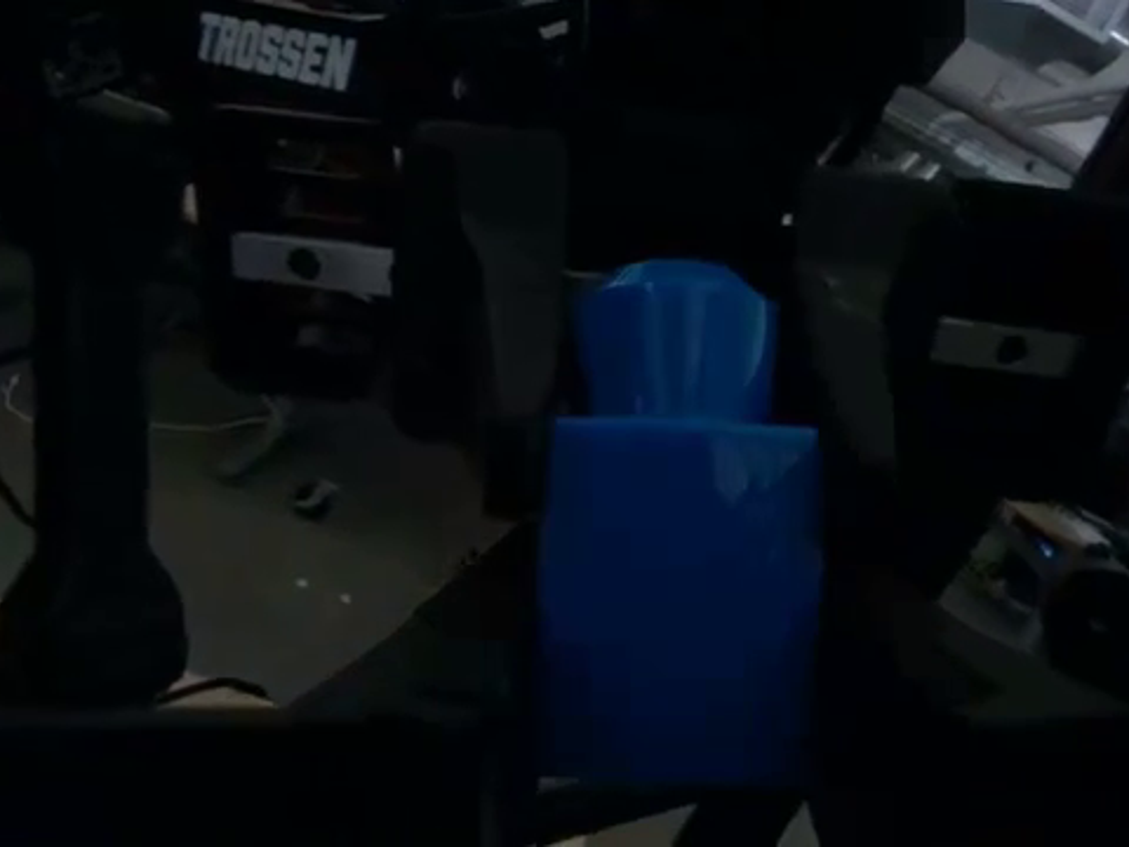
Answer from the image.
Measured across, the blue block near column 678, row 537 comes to 3.0cm.
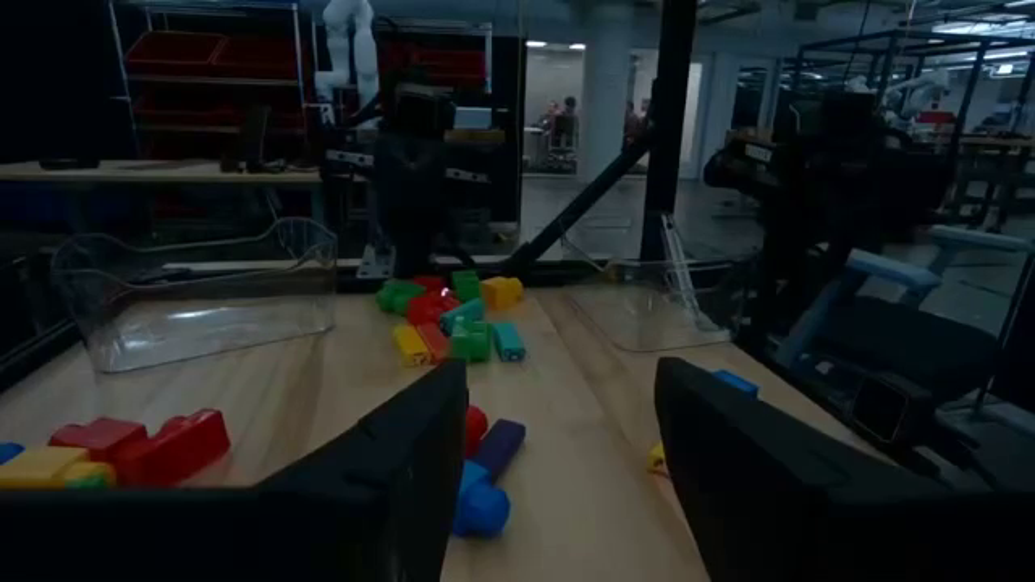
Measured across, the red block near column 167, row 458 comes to 3.7cm.
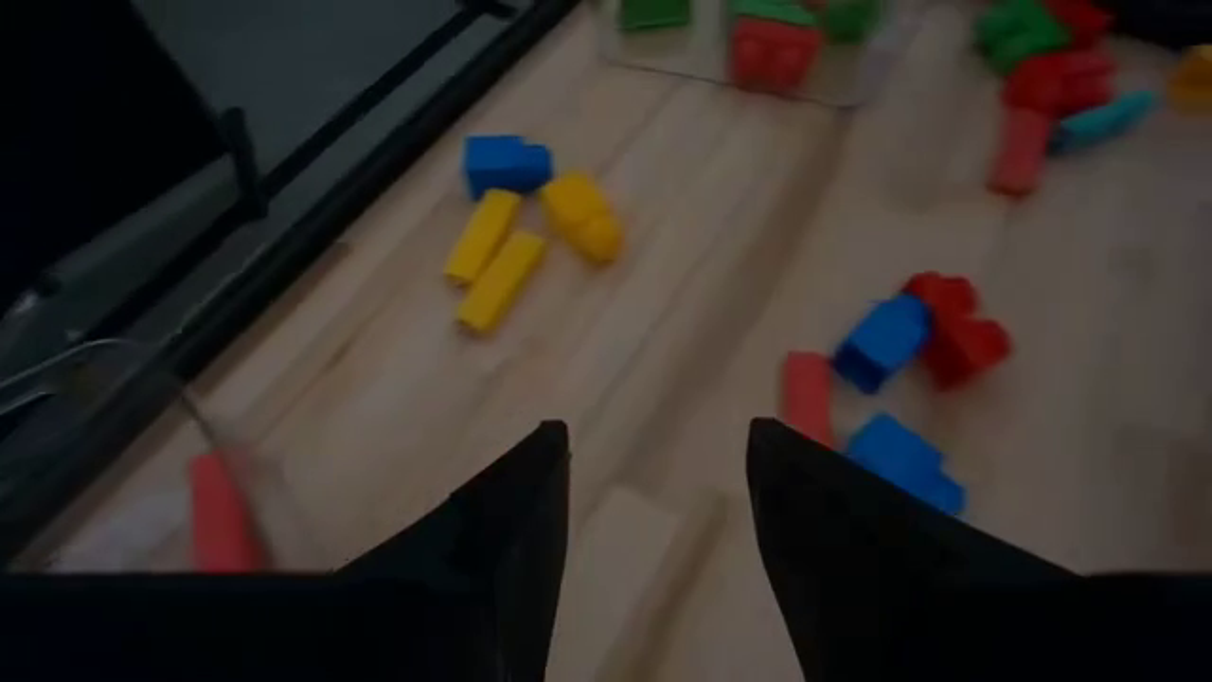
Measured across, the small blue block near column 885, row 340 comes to 3.2cm.
